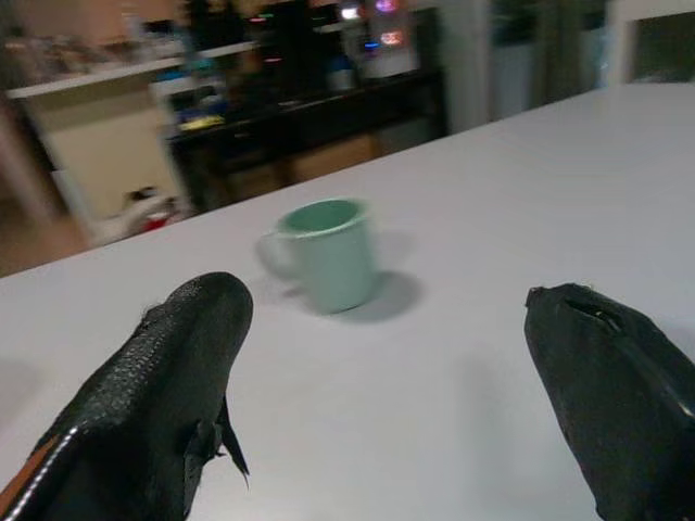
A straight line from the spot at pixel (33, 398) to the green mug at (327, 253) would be 25.7 cm long.
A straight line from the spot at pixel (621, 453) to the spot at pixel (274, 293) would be 37.0 cm long.
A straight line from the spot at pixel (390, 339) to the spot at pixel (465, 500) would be 13.7 cm long.
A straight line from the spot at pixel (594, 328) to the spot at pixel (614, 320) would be 0.4 cm long.
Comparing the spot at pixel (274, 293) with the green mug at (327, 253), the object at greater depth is the spot at pixel (274, 293).
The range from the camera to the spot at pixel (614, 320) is 7.1 cm.
